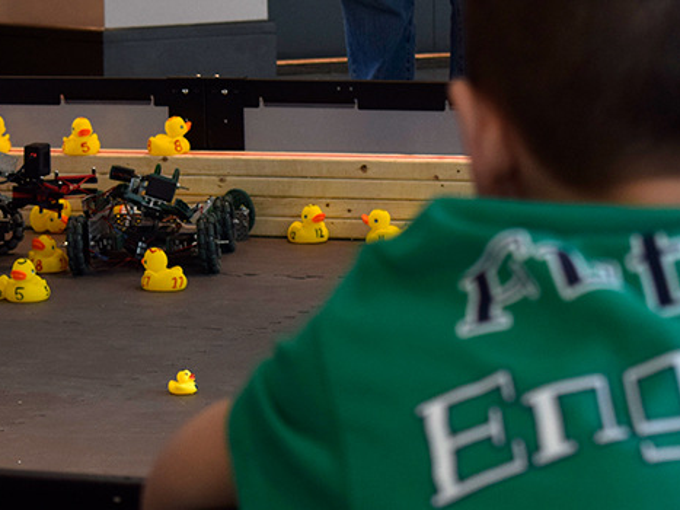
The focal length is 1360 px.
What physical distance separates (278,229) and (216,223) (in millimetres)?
673

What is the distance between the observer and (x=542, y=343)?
1.78 ft

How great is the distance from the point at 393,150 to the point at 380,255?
4.08m

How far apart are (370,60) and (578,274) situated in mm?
4345

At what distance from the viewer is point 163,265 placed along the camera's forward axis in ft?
12.7

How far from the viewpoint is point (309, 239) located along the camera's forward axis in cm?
460

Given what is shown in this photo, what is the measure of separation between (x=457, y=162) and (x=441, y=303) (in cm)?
390

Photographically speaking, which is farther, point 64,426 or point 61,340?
point 61,340

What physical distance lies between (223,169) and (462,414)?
4174mm

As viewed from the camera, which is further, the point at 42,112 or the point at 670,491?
the point at 42,112

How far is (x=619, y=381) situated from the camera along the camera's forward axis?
52 centimetres

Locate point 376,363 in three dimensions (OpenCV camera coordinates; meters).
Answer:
(0.02, 0.05, 0.57)

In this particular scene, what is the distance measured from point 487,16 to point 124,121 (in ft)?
14.3

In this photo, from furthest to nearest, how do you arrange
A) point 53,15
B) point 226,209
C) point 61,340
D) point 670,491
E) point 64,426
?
1. point 53,15
2. point 226,209
3. point 61,340
4. point 64,426
5. point 670,491

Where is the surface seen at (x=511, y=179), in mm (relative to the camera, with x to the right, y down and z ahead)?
(78, -34, 616)

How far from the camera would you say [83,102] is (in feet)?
16.0

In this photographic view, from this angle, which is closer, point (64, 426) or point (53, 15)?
point (64, 426)

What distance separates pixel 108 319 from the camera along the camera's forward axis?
345 centimetres

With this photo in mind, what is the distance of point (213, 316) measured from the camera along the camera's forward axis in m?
3.46

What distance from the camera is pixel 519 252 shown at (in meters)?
0.56

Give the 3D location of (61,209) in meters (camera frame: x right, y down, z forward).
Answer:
(-0.91, -0.15, 4.48)

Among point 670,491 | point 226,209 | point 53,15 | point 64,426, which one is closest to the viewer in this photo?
point 670,491

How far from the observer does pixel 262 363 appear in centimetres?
62
